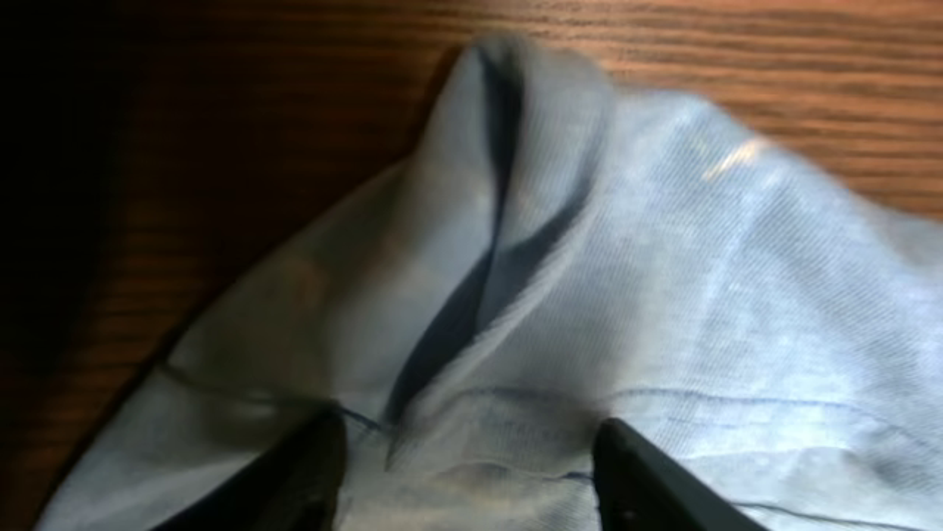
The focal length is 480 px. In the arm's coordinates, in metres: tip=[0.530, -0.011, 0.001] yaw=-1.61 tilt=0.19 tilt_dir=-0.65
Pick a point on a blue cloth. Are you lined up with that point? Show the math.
Blue cloth: pixel (604, 263)
Going straight down, the gripper lands at: (466, 428)
Offset right in the picture ≈ 0.026 m
Offset up in the picture ≈ 0.035 m
Picture right, in the arm's axes = (cos(yaw), sin(yaw)) = (cos(-1.61), sin(-1.61)) = (-0.039, -0.999)
Picture up, in the arm's axes = (-sin(yaw), cos(yaw)) = (0.999, -0.039)
Move = offset right × picture right + offset up × picture up = 0.026 × (-0.039, -0.999) + 0.035 × (0.999, -0.039) = (0.034, -0.027) m
Goal = tip + move = (0.530, -0.011) + (0.034, -0.027) = (0.564, -0.038) m
Distance to move = √(0.034² + (-0.027)²) = 0.043 m
Lined up (within 0.02 m)? 0.043 ≥ 0.02, so no
